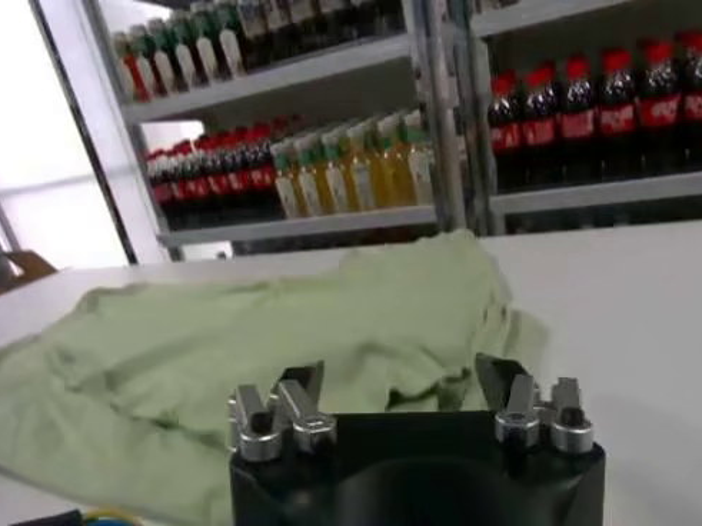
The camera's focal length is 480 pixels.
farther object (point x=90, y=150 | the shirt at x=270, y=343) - Point x=90, y=150
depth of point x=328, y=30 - 42 in
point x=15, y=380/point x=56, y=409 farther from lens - Point x=15, y=380
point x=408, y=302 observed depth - 17 in
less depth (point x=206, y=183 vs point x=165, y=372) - Point x=165, y=372
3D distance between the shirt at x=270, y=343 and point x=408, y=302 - 5 in
